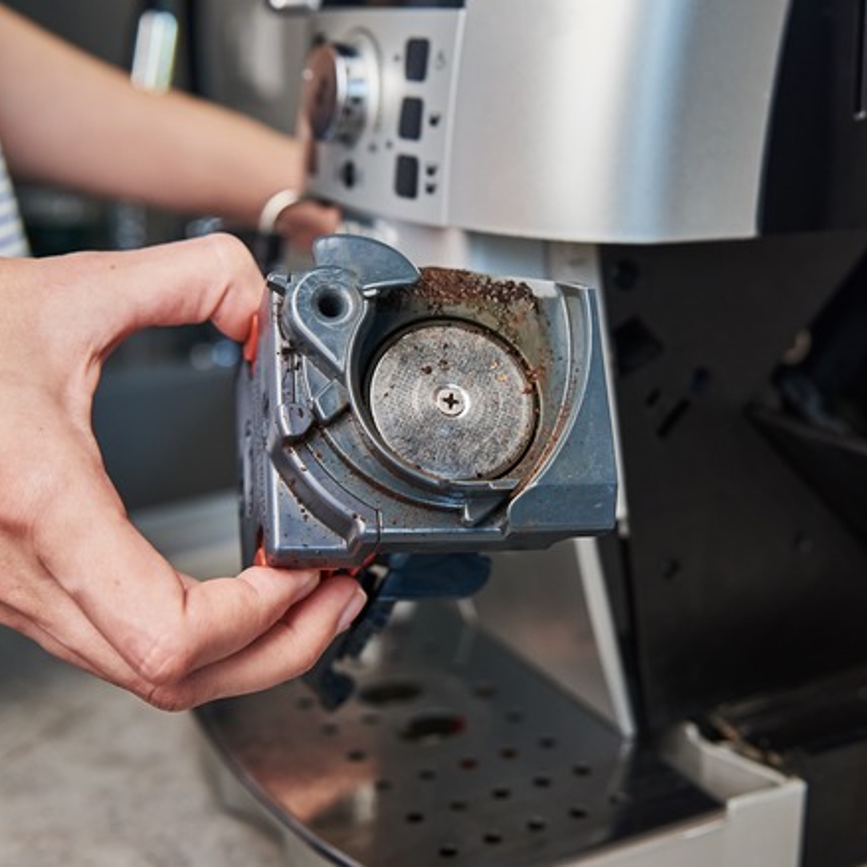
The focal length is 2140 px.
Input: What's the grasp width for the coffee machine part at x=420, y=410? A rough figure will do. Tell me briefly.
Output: The coffee machine part at x=420, y=410 measures 96 millimetres across.
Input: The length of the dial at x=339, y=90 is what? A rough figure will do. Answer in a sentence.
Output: The estimate for the length of the dial at x=339, y=90 is 33 millimetres.
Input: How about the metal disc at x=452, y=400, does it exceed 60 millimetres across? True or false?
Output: false
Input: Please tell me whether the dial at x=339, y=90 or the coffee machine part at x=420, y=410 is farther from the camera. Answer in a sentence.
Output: As for the dial at x=339, y=90 and the coffee machine part at x=420, y=410, the farther away is the dial.
